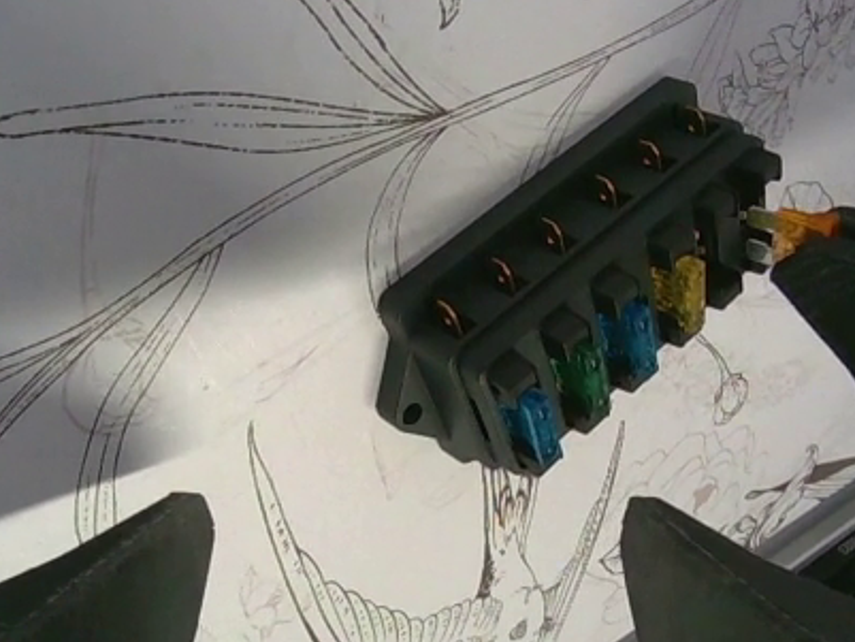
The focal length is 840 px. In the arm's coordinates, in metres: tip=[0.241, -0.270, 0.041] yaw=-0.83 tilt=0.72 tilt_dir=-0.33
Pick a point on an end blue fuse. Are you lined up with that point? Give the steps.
End blue fuse: at (531, 419)
Going straight down, the gripper lands at: (283, 423)
Error right in the picture ~ 0.038 m
Error up in the picture ~ 0.003 m
Picture right, in the arm's axes = (cos(yaw), sin(yaw)) = (cos(-0.83), sin(-0.83)) = (0.675, -0.738)
Picture up, in the arm's axes = (-sin(yaw), cos(yaw)) = (0.738, 0.675)
Move = error right * picture right + error up * picture up = 0.038 * (0.675, -0.738) + 0.003 * (0.738, 0.675) = (0.028, -0.026) m
Goal = tip + move = (0.241, -0.270) + (0.028, -0.026) = (0.269, -0.296) m
Length of the move = sqrt(0.028**2 + (-0.026)**2) = 0.038 m
Lined up (within 0.02 m)? 0.038 >= 0.02, so no
